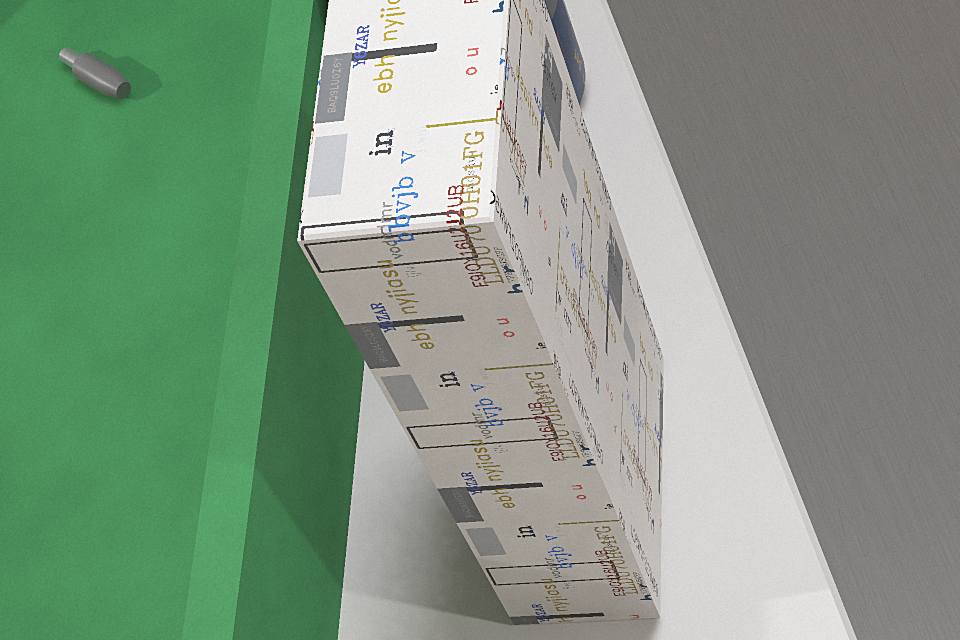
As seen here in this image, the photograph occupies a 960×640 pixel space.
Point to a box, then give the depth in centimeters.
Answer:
(493, 294), 42.4 centimeters

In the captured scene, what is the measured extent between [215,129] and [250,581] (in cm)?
22.1

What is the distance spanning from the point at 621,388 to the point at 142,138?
240 millimetres

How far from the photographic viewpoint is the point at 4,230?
688 mm

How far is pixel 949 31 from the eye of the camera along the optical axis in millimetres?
1780

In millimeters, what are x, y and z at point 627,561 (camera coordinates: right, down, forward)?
(38, 62, 526)

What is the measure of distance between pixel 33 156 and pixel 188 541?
172mm

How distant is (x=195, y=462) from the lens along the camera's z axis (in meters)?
0.62

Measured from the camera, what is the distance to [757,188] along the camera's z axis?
1.74 m

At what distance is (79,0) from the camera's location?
739mm

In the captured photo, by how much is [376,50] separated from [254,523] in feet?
0.47

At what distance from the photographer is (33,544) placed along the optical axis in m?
0.61

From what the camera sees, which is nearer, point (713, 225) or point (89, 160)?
point (89, 160)

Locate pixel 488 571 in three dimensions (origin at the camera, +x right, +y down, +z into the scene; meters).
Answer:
(0.002, 0.066, 0.536)

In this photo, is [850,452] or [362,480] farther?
[850,452]

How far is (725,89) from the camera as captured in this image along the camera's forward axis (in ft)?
5.93

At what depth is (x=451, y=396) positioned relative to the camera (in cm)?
46.0
